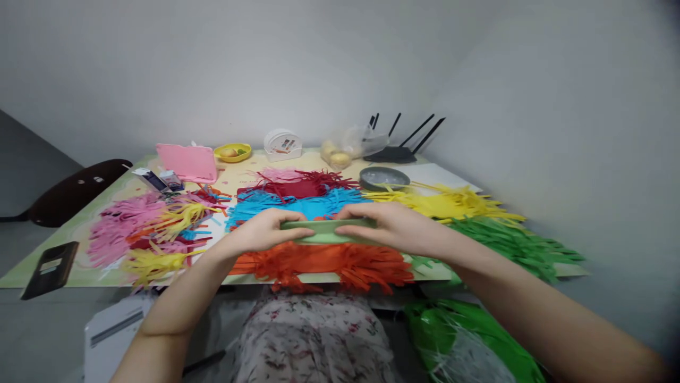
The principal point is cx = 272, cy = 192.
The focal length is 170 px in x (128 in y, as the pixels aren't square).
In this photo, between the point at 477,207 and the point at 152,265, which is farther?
the point at 477,207

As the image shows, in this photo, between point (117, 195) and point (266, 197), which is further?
point (117, 195)

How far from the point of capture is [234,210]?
58.7 centimetres

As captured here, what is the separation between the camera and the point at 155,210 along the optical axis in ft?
1.862

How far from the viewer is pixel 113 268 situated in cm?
44.6

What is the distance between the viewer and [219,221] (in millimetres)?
552

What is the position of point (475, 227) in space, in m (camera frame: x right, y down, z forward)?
(0.588, 0.135, 0.491)

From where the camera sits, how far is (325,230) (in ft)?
0.792

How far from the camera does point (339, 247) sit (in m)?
0.450

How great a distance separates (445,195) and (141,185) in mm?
1186

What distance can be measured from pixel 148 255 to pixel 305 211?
1.516 feet

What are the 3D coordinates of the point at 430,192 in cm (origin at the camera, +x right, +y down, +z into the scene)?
(54.5, 0.1, 58.6)

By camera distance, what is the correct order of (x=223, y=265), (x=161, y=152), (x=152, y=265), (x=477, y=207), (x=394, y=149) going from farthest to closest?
(x=394, y=149) → (x=161, y=152) → (x=477, y=207) → (x=152, y=265) → (x=223, y=265)

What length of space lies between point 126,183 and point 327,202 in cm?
87.2

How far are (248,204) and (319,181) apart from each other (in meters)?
0.294

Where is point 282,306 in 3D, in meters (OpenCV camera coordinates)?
(0.030, 0.460, 0.516)

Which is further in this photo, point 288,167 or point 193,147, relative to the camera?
point 288,167

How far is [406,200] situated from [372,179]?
0.169m

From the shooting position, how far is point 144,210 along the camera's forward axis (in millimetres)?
571

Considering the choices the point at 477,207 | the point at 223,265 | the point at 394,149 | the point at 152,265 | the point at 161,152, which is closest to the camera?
the point at 223,265

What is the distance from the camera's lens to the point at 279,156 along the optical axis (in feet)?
2.817

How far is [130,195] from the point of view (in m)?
0.698

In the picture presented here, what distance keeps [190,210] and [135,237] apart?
0.173 metres
